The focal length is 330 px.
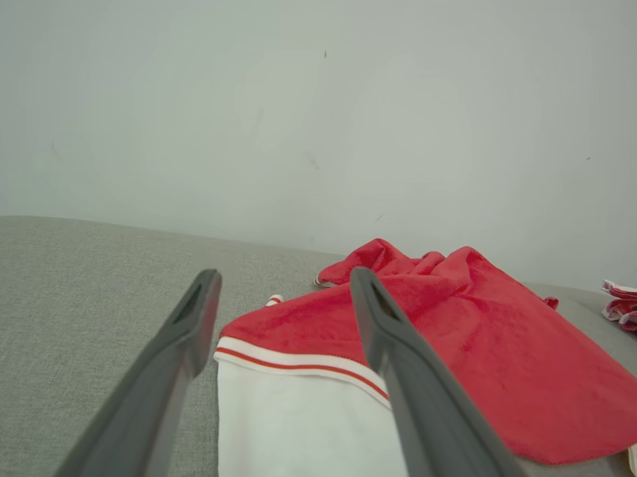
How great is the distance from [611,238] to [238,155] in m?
0.851

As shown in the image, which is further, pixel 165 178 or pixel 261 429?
pixel 165 178

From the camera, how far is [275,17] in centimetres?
46.0

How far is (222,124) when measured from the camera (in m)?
0.512

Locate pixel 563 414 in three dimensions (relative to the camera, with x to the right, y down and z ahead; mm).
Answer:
(177, 128, 256)

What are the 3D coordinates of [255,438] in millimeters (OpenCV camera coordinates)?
(-35, 114, 183)

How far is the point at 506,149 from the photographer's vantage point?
0.640 m

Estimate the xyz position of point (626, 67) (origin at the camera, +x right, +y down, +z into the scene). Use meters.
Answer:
(0.549, -0.305, 0.612)

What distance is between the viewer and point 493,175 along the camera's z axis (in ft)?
2.170

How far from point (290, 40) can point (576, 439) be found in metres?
0.541

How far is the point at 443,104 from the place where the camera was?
57.5 centimetres

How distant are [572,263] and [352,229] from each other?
0.551 m

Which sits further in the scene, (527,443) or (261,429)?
(527,443)

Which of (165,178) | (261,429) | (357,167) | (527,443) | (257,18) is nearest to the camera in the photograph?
(261,429)

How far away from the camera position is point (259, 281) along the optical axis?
325 millimetres

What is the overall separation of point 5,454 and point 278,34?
537mm

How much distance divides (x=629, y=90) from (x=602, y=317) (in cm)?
44.5

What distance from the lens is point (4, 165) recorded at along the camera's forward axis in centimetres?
46.6

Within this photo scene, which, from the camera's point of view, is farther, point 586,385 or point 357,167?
point 357,167

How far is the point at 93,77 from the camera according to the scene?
0.440 meters

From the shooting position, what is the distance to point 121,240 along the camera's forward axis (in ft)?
1.106

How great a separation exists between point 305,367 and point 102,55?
0.512 m

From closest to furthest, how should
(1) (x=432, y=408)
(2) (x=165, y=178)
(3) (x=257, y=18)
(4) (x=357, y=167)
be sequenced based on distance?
(1) (x=432, y=408) < (3) (x=257, y=18) < (2) (x=165, y=178) < (4) (x=357, y=167)
